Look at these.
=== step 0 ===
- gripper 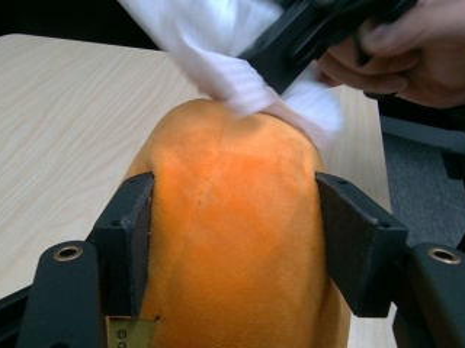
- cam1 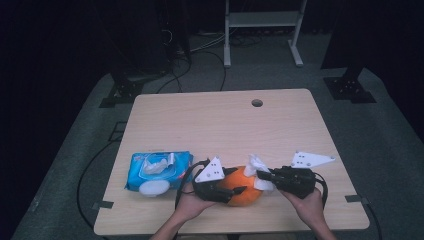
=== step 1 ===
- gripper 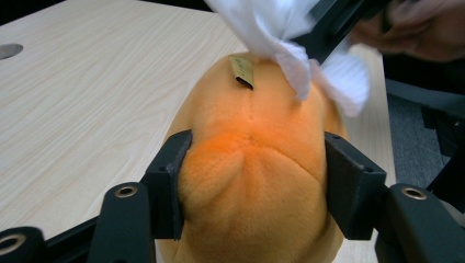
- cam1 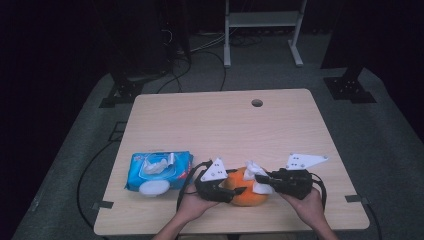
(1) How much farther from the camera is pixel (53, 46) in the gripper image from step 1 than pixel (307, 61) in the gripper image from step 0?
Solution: 213 millimeters
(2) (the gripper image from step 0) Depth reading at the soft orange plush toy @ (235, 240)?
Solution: 86 millimeters
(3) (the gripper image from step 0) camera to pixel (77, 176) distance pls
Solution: 272 millimeters
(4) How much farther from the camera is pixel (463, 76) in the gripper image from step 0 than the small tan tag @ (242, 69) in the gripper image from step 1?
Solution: 106 millimeters
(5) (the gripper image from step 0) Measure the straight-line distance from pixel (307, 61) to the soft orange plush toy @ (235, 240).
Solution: 91 millimeters
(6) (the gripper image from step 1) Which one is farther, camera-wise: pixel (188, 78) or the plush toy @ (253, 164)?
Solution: pixel (188, 78)
